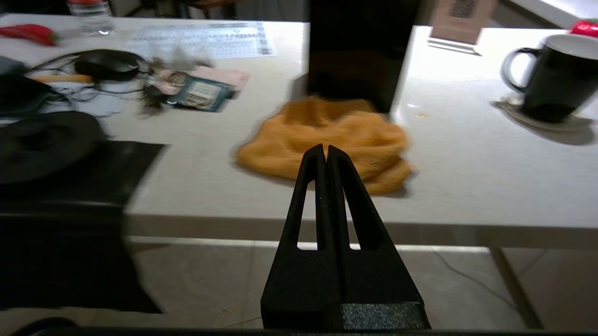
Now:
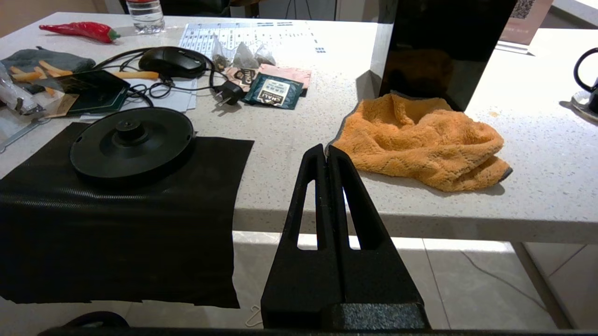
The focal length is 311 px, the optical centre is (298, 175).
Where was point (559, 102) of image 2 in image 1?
[489, 103]
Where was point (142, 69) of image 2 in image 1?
[76, 72]
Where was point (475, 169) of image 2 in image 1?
[381, 172]
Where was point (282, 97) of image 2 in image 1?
[209, 100]
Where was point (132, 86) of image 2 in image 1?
[60, 89]
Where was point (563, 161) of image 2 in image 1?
[479, 163]
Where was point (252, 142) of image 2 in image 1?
[163, 146]
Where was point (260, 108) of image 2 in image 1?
[186, 111]
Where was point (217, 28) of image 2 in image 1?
[168, 30]
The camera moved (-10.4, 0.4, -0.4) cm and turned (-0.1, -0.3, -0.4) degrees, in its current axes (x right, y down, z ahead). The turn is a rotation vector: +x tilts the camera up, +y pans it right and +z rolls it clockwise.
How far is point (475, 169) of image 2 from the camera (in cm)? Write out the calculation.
In image 1: (381, 172)
Lens distortion: small
Without the rotation = (381, 172) rotated by (0.1, 0.3, 0.4) degrees = (383, 172)
Parallax in x = 383 − 475 = -92 px
Pixels from centre = 383 − 298 = 85 px
Depth = (focal length × move right − pixels from centre × move ahead) ÷ parallax = (311 × (-10.4) − 85 × (-0.4)) ÷ (-92) = (-3234.4 − (-34)) ÷ (-92) = -3200.4 ÷ (-92) = 34.8 cm
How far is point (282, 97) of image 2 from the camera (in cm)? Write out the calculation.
In image 1: (209, 100)
Lens distortion: small
Without the rotation = (209, 100) rotated by (0.1, 0.3, 0.4) degrees = (211, 99)
Parallax in x = 211 − 282 = -71 px
Pixels from centre = 211 − 298 = -87 px
Depth = (focal length × move right − pixels from centre × move ahead) ÷ parallax = (311 × (-10.4) − (-87) × (-0.4)) ÷ (-71) = (-3234.4 − 34.8) ÷ (-71) = -3269.2 ÷ (-71) = 46.0 cm
